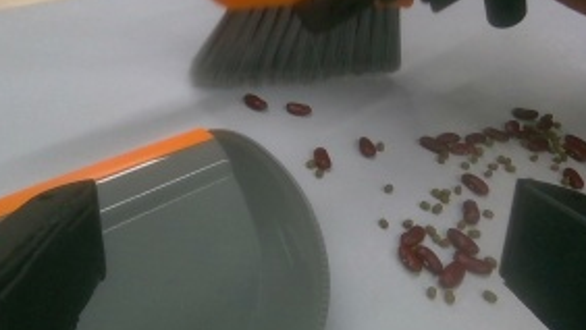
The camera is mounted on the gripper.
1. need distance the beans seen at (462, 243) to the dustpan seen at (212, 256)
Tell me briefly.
Estimated: 12 centimeters.
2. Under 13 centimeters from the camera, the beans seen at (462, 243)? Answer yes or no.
no
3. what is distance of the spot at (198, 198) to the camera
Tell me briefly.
I'd estimate 22 centimeters.
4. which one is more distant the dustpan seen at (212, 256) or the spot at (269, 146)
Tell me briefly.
The spot at (269, 146) is further.
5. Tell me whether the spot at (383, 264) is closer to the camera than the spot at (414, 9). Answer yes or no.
yes
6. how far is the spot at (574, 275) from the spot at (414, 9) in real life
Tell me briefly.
The distance is about 38 centimeters.
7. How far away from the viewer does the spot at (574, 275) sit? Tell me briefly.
It's 8 centimeters away.
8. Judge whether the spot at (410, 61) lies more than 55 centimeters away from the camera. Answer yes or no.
no
